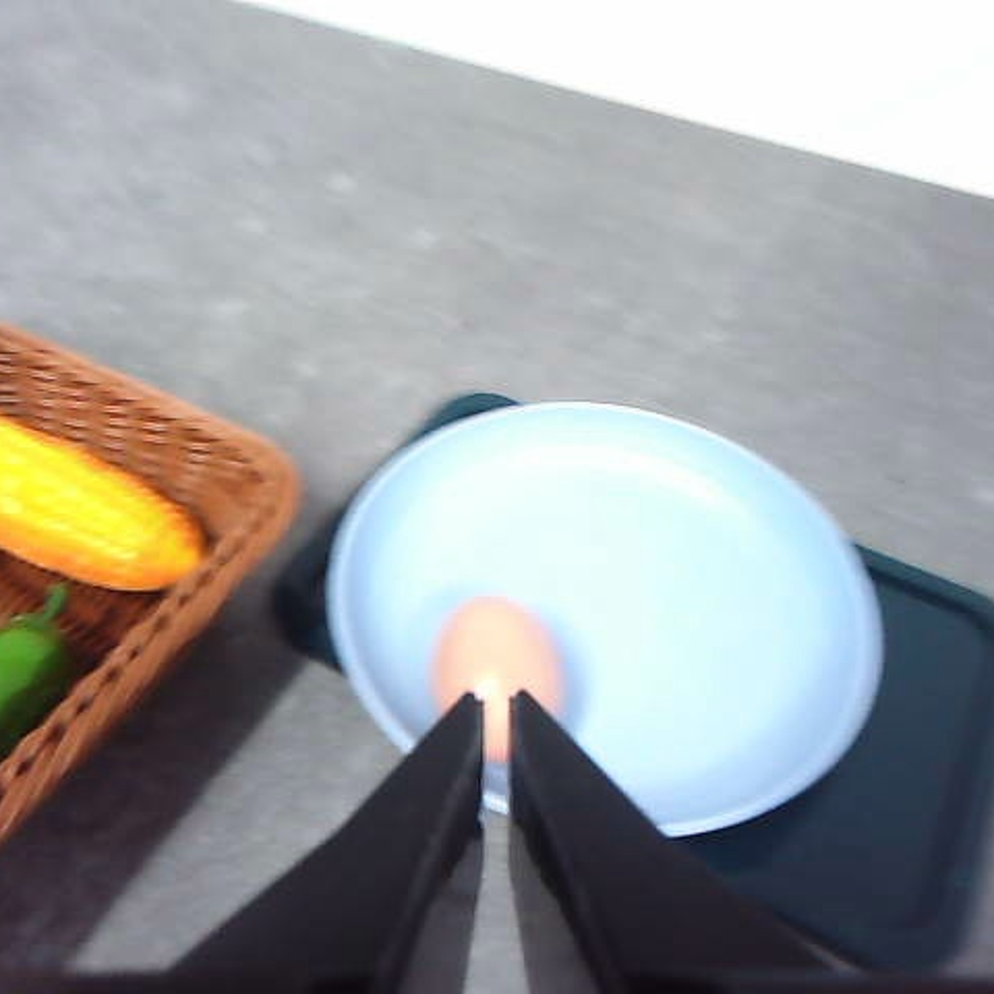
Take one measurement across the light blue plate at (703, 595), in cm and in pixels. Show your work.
Actual size ≈ 19.9 cm
Edge pixels: (345, 522), (874, 691)
Size in the image = sqrt((874 - 345)^2 + (691 - 522)^2) = 555 px
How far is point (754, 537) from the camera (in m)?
0.385
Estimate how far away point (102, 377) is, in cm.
37.0
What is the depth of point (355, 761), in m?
0.330
